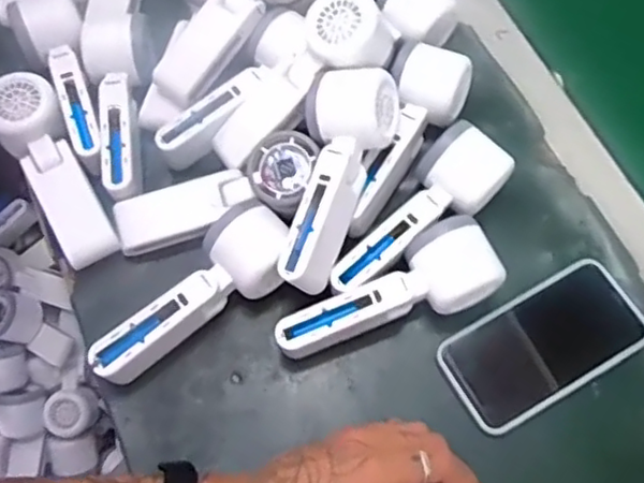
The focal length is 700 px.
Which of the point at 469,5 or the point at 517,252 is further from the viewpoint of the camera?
the point at 469,5

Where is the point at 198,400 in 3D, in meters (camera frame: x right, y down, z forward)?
(-0.090, 0.115, 0.500)

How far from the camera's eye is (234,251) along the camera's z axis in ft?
1.597

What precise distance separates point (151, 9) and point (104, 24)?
0.231ft

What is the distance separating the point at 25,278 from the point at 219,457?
47.6cm

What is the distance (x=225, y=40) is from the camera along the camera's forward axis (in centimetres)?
54.9

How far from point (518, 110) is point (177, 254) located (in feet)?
0.982

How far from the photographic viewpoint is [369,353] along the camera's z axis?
511 mm

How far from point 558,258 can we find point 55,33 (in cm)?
44.2

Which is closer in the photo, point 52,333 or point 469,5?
point 469,5

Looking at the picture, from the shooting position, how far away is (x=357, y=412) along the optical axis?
49.0cm

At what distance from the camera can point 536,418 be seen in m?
0.484

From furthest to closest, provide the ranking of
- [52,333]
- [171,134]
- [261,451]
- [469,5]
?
[52,333] → [469,5] → [171,134] → [261,451]

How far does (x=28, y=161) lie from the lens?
0.529m

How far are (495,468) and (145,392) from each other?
0.818 ft

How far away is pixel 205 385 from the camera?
1.652 feet

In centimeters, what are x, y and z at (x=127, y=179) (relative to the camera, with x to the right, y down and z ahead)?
(-14.6, -4.6, 51.9)

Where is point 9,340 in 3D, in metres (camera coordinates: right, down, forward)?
(-0.365, 0.116, 0.802)

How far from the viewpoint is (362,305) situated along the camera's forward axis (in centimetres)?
48.1

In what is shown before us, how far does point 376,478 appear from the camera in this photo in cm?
40.8

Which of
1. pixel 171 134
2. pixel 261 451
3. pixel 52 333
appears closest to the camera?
pixel 261 451

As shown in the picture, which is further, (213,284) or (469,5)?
(469,5)

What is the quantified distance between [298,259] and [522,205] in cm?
20.0
